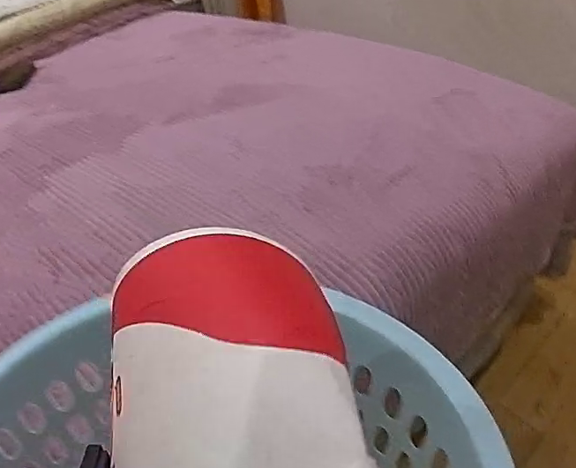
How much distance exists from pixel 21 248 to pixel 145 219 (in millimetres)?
164

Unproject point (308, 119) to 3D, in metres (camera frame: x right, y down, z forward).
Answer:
(0.035, -0.181, 0.850)

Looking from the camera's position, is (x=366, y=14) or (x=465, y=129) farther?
(x=366, y=14)

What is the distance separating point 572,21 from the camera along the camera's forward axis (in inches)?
52.77

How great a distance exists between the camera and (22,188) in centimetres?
76.2

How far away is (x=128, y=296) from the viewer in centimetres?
10.7

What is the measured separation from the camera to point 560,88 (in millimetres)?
1472

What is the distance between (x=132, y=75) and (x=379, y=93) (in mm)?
546

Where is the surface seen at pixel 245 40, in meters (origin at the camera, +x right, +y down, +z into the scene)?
(-0.086, -0.472, 1.260)

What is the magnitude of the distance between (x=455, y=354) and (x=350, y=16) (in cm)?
156.4

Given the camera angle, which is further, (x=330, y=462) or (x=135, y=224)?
(x=135, y=224)

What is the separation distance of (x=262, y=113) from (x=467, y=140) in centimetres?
32.8

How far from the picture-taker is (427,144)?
77.1cm

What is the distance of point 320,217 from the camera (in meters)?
0.630

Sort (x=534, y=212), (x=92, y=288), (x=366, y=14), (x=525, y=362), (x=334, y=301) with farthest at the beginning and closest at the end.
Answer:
(x=366, y=14)
(x=525, y=362)
(x=534, y=212)
(x=92, y=288)
(x=334, y=301)

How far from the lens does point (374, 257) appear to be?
0.572 metres

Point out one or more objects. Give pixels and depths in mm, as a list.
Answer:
- double bed [152,149]: 807 mm
- crushed cup [240,430]: 72 mm
- blue basket [452,397]: 217 mm

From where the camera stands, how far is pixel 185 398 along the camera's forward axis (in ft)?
0.263
